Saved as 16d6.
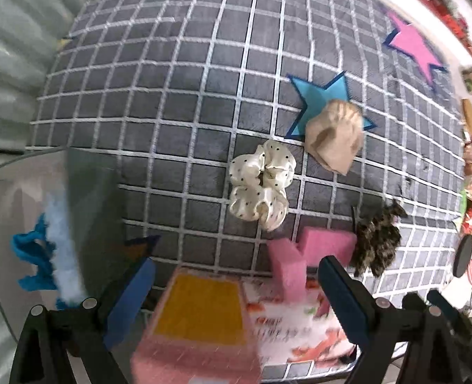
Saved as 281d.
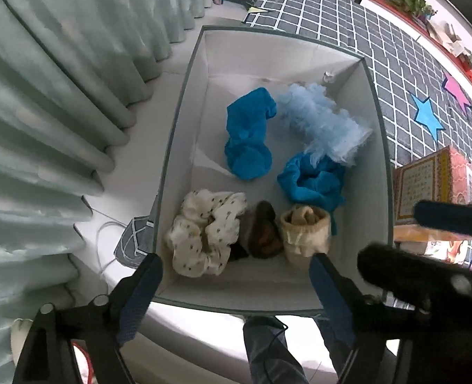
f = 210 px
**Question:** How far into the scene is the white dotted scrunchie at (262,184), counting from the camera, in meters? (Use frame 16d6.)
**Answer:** 0.226 m.

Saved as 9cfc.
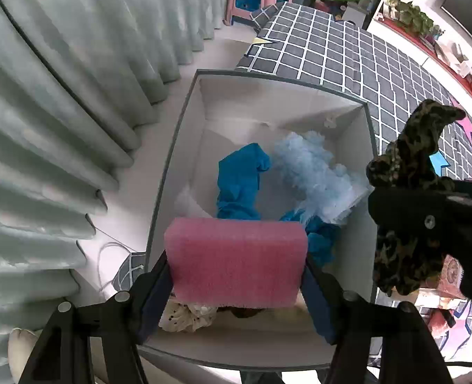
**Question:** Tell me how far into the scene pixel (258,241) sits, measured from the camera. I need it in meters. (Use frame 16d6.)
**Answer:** 0.261 m.

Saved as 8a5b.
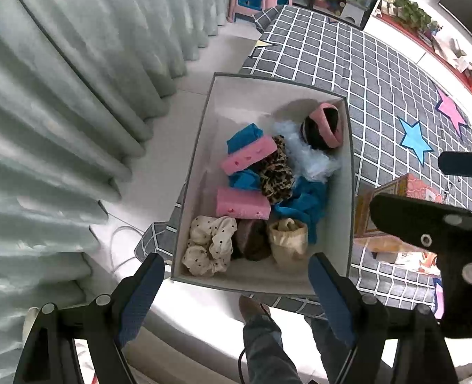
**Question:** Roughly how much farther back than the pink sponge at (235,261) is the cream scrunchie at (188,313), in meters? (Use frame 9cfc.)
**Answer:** 0.079 m.

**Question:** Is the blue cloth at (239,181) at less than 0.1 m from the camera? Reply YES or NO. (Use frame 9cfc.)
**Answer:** NO.

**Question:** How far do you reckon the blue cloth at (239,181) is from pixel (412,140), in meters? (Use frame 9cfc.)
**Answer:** 0.166 m.

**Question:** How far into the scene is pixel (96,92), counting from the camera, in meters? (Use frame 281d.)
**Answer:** 0.553 m.

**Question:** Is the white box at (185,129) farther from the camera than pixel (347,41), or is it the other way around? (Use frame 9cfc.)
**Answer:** Pixel (347,41).

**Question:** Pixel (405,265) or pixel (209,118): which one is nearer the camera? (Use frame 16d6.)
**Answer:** Pixel (209,118).

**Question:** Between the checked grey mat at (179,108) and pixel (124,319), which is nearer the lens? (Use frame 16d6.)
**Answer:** Pixel (124,319).

